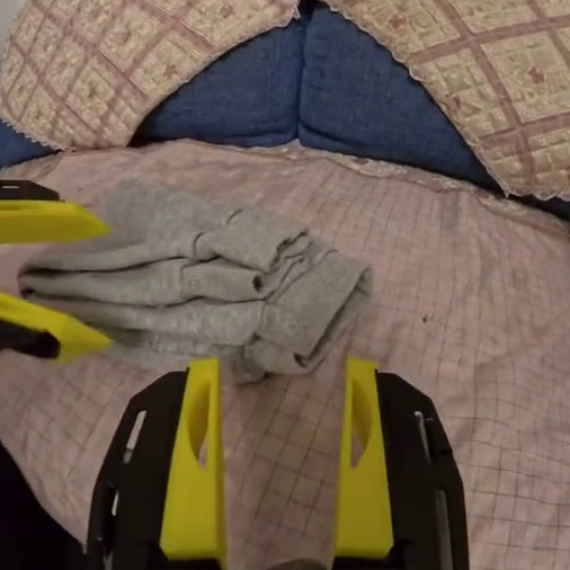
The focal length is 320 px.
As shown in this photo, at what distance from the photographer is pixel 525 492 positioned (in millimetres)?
195

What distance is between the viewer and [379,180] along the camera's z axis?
1.852 ft

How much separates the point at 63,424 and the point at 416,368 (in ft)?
1.251

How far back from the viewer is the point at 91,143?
75.2 cm

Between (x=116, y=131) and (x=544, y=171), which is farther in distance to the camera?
(x=116, y=131)

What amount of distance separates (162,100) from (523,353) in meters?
0.824

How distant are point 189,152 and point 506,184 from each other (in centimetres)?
64.1

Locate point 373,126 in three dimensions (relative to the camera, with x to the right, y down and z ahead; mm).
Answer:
(166, -315, 582)

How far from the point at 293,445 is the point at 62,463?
24.5 cm

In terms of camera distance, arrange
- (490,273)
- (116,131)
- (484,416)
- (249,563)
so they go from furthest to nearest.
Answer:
(116,131) → (490,273) → (484,416) → (249,563)

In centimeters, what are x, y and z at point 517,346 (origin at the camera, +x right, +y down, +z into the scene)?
(27.4, 5.7, 30.9)

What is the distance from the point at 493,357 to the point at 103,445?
0.426 metres

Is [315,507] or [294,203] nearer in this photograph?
[315,507]

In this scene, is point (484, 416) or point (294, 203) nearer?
point (484, 416)

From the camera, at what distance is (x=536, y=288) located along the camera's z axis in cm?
38.0

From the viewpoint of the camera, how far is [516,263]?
0.416 metres

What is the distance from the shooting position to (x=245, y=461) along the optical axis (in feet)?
0.781

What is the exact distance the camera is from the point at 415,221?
0.473 metres

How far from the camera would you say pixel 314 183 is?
1.807ft

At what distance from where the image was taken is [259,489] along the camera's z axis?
0.220m

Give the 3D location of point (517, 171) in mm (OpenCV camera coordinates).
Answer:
(422, -237, 490)

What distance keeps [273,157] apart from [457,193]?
1.181 feet

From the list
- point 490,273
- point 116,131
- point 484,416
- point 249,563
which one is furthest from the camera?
point 116,131
